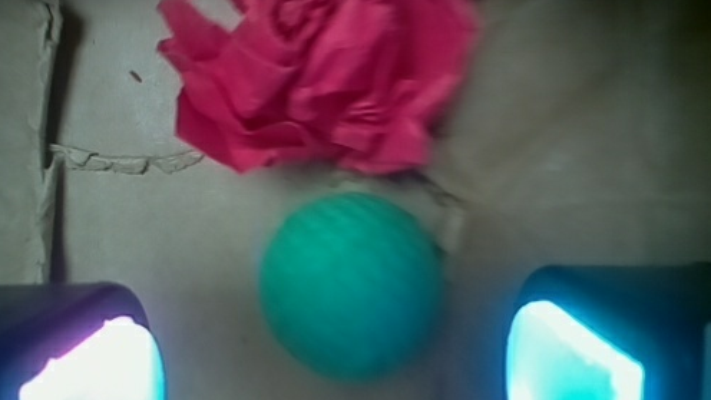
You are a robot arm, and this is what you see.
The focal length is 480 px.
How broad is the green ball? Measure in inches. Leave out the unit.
1.4
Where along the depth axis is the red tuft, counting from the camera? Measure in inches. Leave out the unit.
3.3
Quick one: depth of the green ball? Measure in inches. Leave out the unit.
3.4
